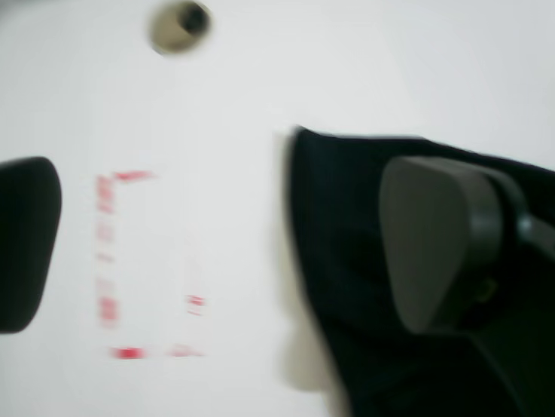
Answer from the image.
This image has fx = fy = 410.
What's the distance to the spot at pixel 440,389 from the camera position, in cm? Approximately 26.9 centimetres.
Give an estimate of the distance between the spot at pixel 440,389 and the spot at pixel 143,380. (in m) It comes to 0.211 metres.
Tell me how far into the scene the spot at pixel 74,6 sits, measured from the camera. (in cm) About 46.9 centimetres.
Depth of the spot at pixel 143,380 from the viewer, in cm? I'd estimate 30.8 centimetres.
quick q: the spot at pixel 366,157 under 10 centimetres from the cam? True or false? false
